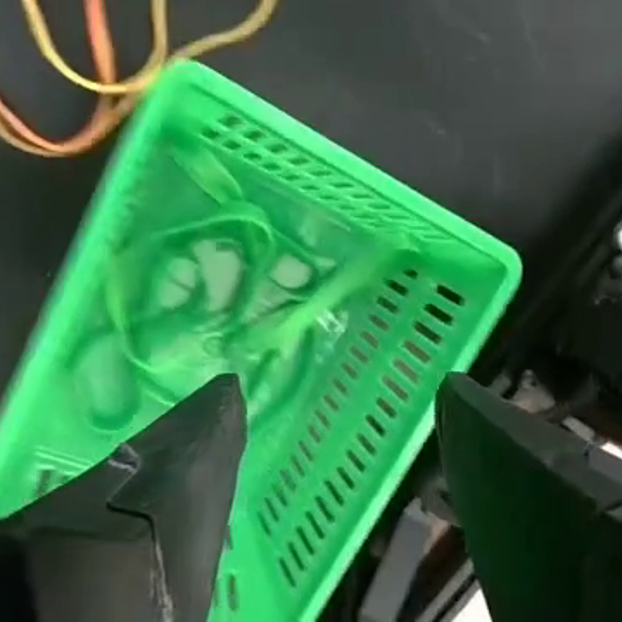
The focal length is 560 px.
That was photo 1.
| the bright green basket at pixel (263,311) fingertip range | 96 mm |
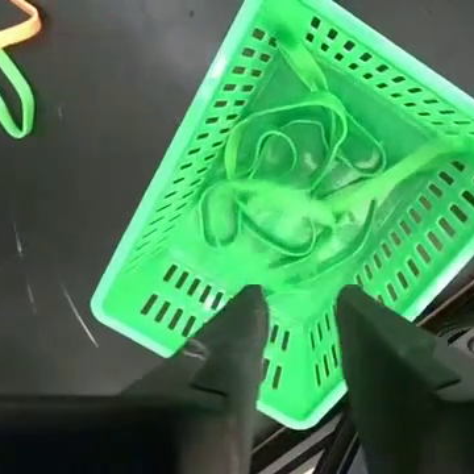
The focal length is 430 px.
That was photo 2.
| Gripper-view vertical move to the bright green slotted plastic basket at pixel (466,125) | up |
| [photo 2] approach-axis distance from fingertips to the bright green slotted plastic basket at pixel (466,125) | 53 mm |
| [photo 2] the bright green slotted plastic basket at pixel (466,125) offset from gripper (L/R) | 58 mm right |
